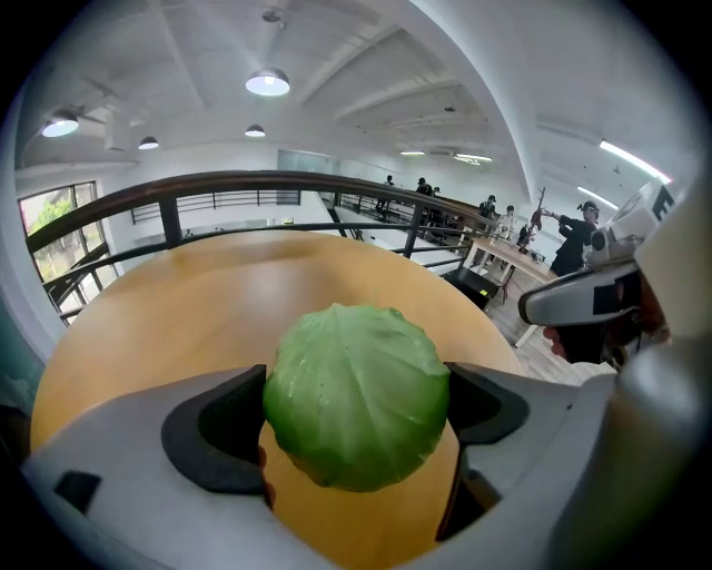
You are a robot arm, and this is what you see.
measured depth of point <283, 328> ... 24 centimeters
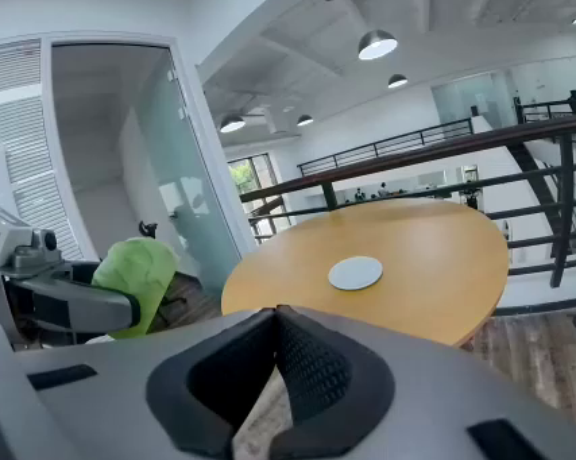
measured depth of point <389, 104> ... 539 centimeters
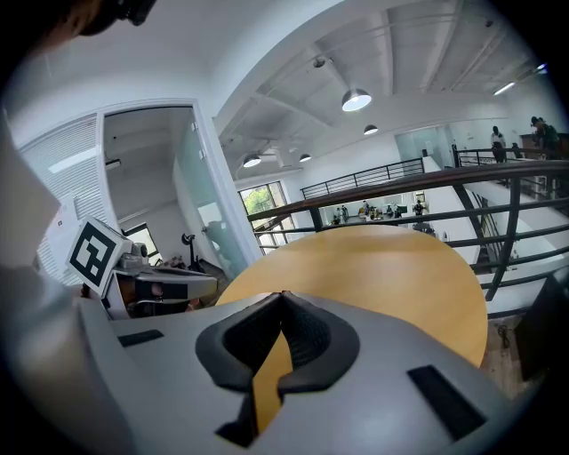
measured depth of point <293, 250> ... 82 centimeters
